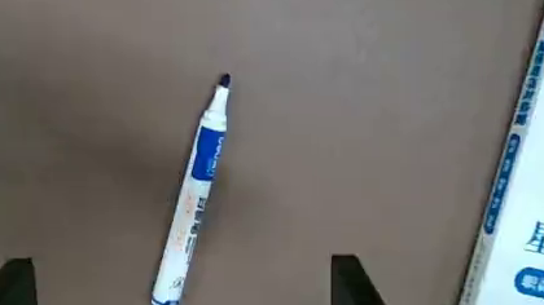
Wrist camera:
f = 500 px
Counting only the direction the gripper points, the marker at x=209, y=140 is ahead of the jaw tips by 11.3 centimeters.
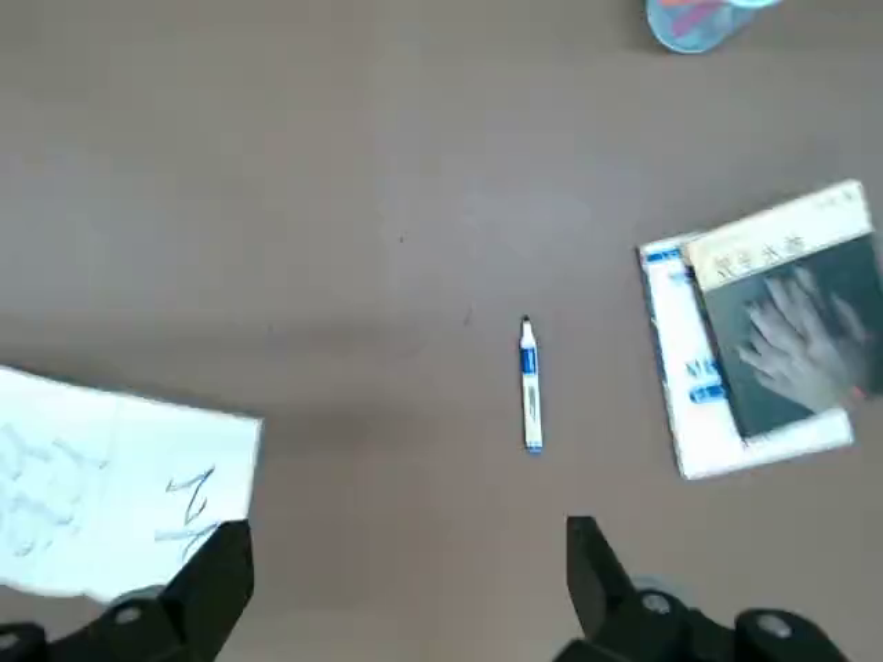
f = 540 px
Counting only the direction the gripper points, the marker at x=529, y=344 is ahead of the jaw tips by 37.2 centimeters.
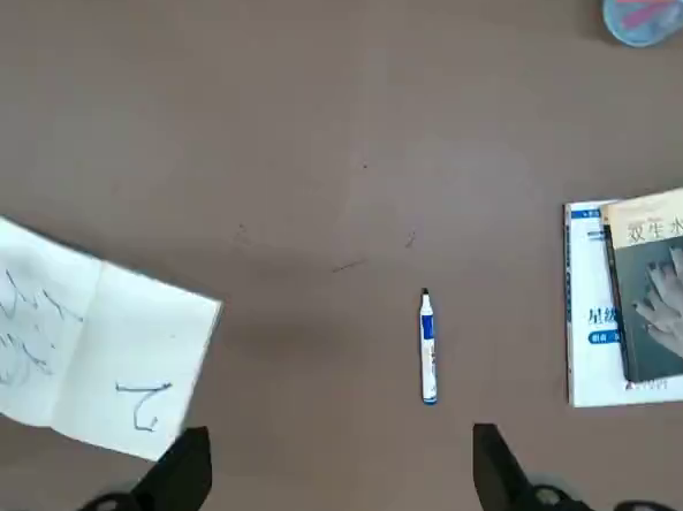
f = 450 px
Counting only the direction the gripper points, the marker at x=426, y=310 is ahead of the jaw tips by 35.3 centimeters.
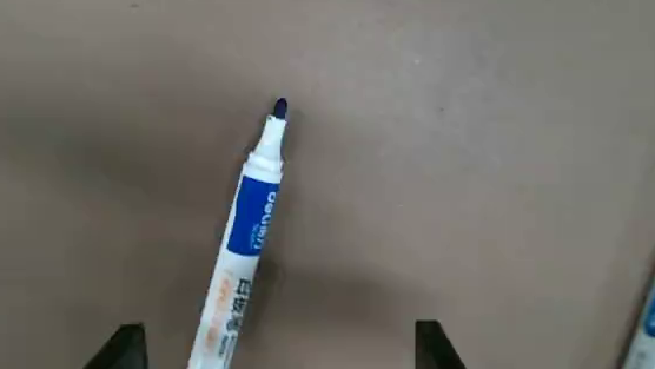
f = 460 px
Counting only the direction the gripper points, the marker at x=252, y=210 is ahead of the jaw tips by 1.3 centimeters.
